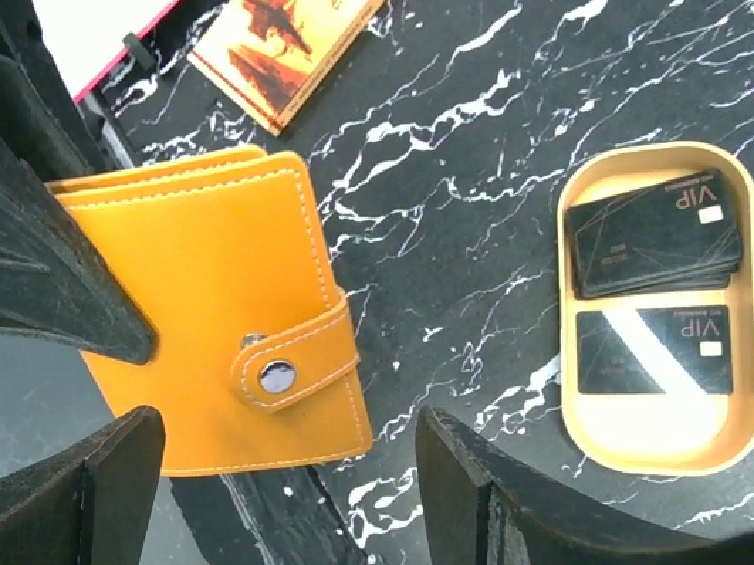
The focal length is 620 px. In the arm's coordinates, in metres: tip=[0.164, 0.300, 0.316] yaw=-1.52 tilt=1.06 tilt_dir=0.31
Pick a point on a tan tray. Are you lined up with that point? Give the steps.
Tan tray: pixel (645, 433)
Where the gripper would land if it went straight down: (342, 421)
Gap right in the image ≈ 0.096 m
Gap up in the image ≈ -0.007 m
Image right, in the arm's axes = (cos(yaw), sin(yaw)) = (cos(-1.52), sin(-1.52)) = (0.051, -0.999)
Image up, in the arm's axes = (-sin(yaw), cos(yaw)) = (0.999, 0.051)
Move = gap right · image right + gap up · image up = 0.096 · (0.051, -0.999) + (-0.007) · (0.999, 0.051) = (-0.002, -0.096) m
Goal = tip + move = (0.164, 0.300) + (-0.002, -0.096) = (0.162, 0.204) m
Distance to move = √((-0.002)² + (-0.096)²) = 0.096 m
Lined up (within 0.02 m)? 0.096 ≥ 0.02, so no
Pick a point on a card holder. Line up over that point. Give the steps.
Card holder: pixel (202, 226)
Where the gripper would land if it went straight down: (342, 421)
Gap right in the image ≈ -0.016 m
Gap up in the image ≈ 0.047 m
Image right, in the arm's axes = (cos(yaw), sin(yaw)) = (cos(-1.52), sin(-1.52)) = (0.051, -0.999)
Image up, in the arm's axes = (-sin(yaw), cos(yaw)) = (0.999, 0.051)
Move = gap right · image right + gap up · image up = -0.016 · (0.051, -0.999) + 0.047 · (0.999, 0.051) = (0.046, 0.018) m
Goal = tip + move = (0.164, 0.300) + (0.046, 0.018) = (0.210, 0.318) m
Distance to move = √(0.046² + 0.018²) = 0.049 m
Lined up before moving (within 0.02 m)? 0.049 ≥ 0.02, so no
